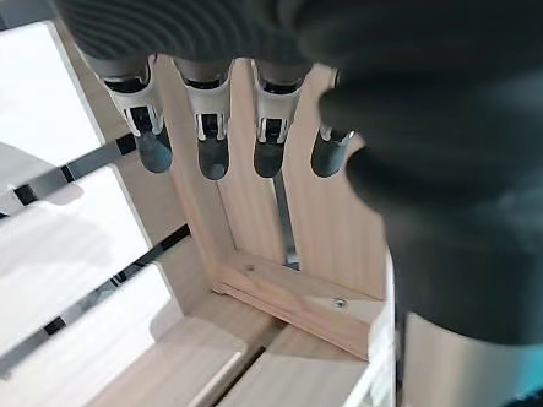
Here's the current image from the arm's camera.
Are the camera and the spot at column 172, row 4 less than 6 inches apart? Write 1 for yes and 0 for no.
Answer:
1
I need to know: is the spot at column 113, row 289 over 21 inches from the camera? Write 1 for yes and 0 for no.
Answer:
0
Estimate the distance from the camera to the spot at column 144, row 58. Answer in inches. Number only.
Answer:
4.2
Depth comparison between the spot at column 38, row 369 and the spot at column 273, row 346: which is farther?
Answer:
spot at column 273, row 346
